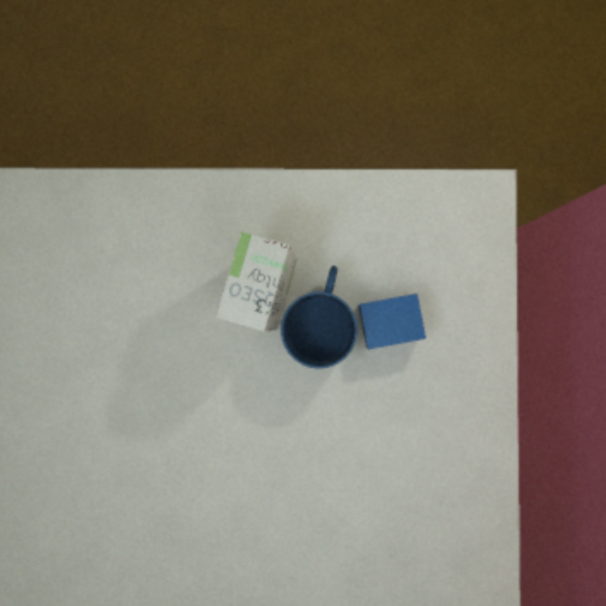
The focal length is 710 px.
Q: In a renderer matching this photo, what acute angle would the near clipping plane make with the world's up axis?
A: 87 deg
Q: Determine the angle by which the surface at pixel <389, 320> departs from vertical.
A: 90 deg
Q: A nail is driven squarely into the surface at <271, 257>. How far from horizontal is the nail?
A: 90 deg
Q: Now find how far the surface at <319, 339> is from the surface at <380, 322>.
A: 4.1 inches
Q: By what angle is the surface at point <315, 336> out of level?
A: 0 deg
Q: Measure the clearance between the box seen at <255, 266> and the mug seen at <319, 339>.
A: 0.4 inches
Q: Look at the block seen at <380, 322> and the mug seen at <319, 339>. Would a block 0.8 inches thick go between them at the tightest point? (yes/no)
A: no
